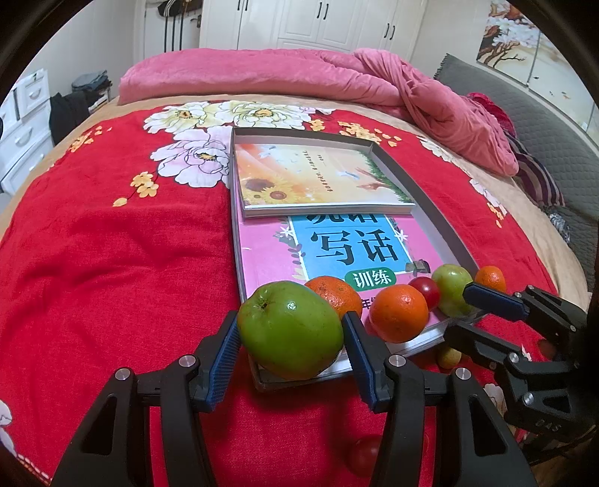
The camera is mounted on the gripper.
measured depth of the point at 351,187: 9.8 inches
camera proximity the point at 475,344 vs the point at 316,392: the point at 475,344
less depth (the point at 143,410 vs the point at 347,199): the point at 143,410
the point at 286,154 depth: 10.8 inches
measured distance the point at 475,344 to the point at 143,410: 6.4 inches
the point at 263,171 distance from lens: 9.5 inches
